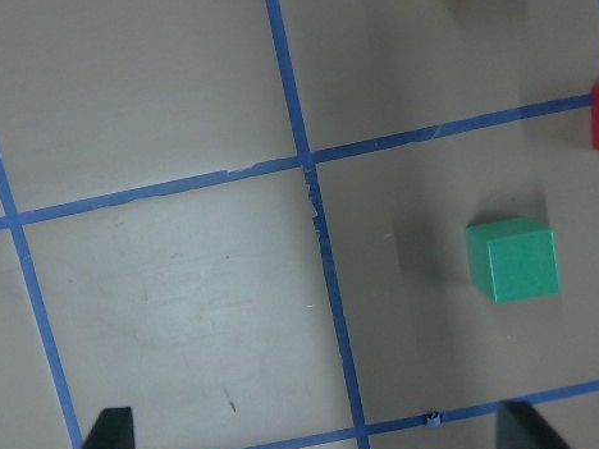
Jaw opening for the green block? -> 6.3 centimeters
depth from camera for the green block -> 43.0 centimeters
